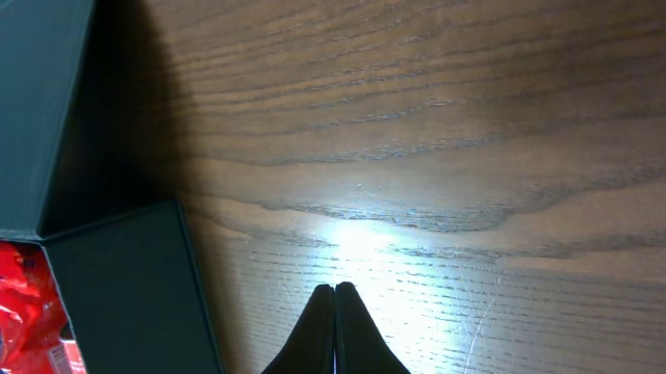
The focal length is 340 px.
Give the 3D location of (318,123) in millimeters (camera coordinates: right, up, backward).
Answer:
(-5, 31, -169)

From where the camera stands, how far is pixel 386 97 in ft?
0.49

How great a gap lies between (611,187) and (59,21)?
29.1 centimetres

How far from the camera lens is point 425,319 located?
169mm

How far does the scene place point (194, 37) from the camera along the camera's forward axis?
0.19m

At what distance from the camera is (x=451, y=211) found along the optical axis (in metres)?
0.15

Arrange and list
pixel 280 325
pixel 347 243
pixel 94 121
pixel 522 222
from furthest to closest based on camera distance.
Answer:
1. pixel 94 121
2. pixel 280 325
3. pixel 347 243
4. pixel 522 222

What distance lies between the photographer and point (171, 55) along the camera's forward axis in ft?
0.66

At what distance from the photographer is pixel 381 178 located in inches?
6.34

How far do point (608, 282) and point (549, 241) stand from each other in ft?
0.08

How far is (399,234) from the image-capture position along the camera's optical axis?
164 mm

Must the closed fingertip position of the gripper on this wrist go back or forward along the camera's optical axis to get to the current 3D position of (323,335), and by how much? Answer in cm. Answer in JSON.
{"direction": "back", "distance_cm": 3.0}

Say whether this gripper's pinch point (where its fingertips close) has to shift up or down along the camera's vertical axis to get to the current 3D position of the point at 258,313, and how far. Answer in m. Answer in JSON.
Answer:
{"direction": "down", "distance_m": 0.050}

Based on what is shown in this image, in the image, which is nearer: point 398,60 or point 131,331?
point 398,60

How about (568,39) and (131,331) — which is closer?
(568,39)

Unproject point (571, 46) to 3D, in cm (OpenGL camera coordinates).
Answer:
(8.5, 4.9, -11.7)

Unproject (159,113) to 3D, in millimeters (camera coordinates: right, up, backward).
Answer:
(-111, 47, -219)

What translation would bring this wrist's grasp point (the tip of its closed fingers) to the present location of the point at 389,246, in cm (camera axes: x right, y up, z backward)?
(3.0, 0.4, -7.3)

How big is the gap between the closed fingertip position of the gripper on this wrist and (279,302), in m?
0.13

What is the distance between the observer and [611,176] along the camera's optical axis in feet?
0.40

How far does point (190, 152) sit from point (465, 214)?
0.17 metres

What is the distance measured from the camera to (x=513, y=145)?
13.3 cm

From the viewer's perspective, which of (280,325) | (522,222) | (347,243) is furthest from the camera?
(280,325)

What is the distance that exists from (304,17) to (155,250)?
0.533 feet

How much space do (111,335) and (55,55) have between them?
16.1 centimetres

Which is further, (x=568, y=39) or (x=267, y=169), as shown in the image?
(x=267, y=169)
